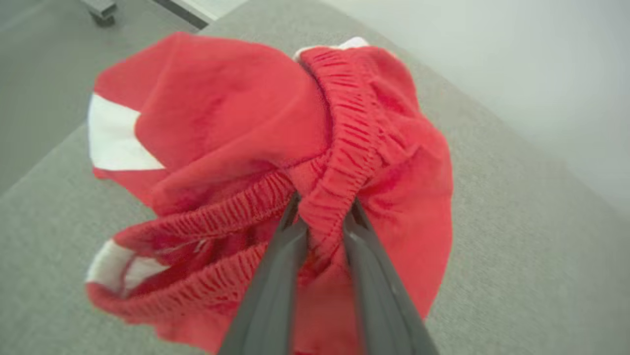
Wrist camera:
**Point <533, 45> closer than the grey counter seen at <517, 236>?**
No.

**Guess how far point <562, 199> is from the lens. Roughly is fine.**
Approximately 24 centimeters.

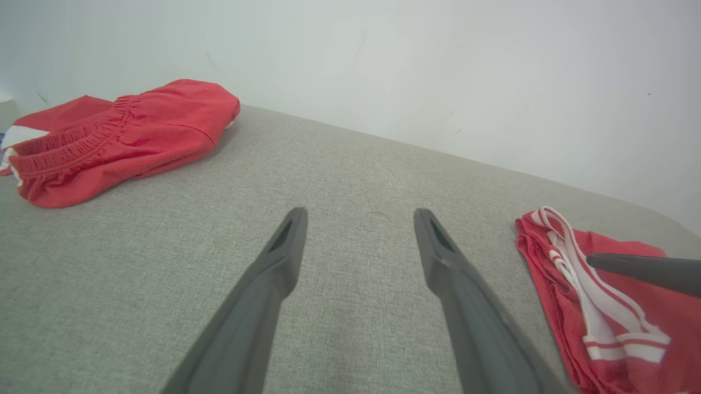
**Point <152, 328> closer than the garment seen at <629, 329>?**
Yes.

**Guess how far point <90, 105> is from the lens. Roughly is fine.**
Approximately 26 centimeters.

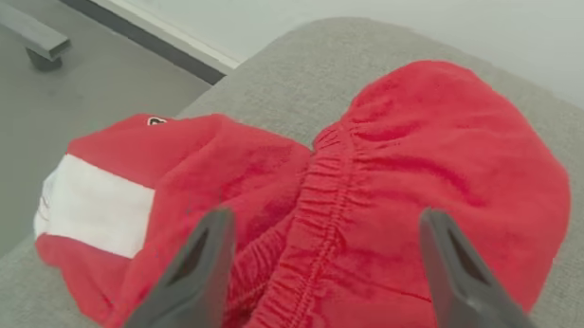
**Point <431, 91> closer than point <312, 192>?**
No.

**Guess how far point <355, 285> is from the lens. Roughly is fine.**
Approximately 15 centimeters.

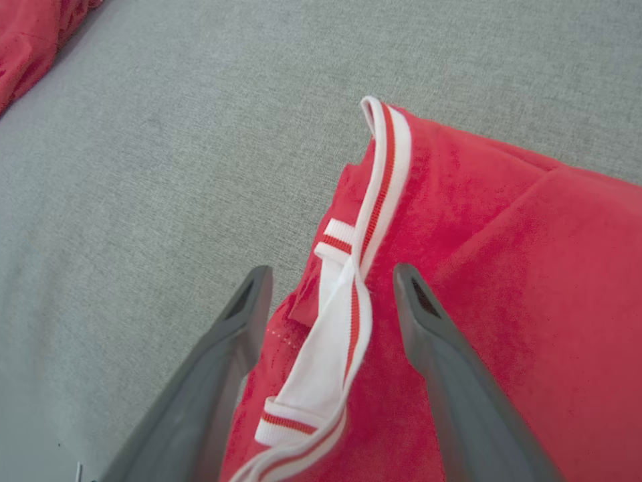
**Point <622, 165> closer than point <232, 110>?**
Yes.

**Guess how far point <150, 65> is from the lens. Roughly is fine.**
Approximately 27 centimeters.

